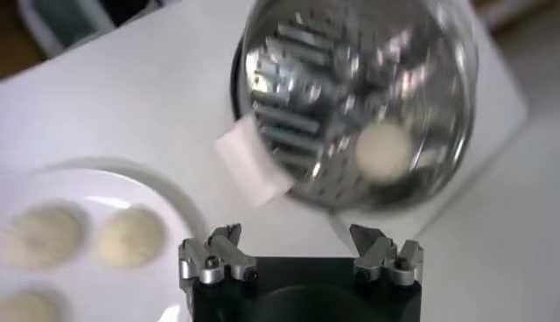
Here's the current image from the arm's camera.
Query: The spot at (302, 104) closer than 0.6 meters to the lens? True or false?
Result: True
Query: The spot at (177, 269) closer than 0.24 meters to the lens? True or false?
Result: False
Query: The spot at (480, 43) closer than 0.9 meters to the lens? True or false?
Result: True
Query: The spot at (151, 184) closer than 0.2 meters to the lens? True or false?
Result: False
